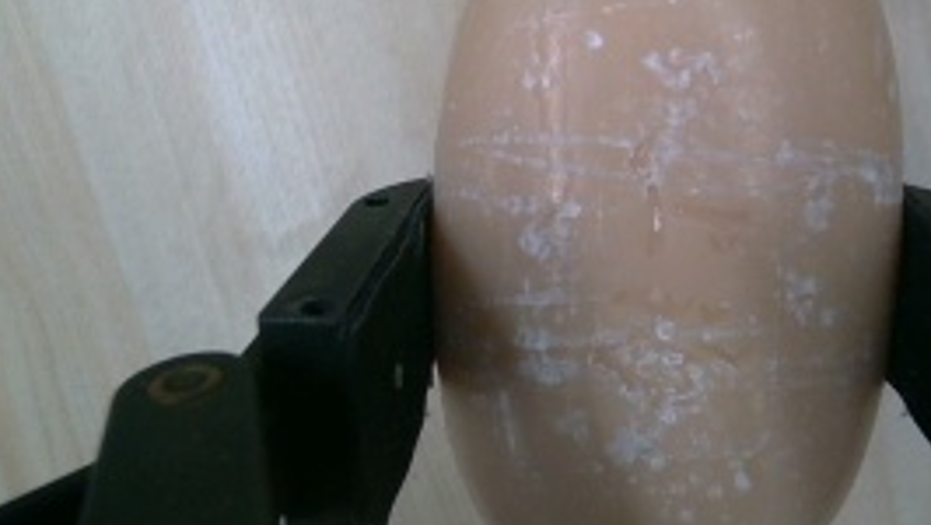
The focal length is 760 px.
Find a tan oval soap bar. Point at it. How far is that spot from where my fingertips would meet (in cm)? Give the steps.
Where the fingertips would meet: pixel (642, 233), depth ≈ 11.2 cm
Tan oval soap bar: pixel (670, 180), depth ≈ 7.6 cm
Forward = object depth − fingertip depth = 7.6 − 11.2 = -3.6 cm
Right of the fingertips ≈ 0.0 cm
Down from the fingertips ≈ -0.8 cm
Distance = √(forward² + right² + down²) = √((-3.6)² + 0.0² + (-0.8)²) = 3.7 cm
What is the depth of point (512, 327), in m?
0.081
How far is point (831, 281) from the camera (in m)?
0.080
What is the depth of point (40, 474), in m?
0.165
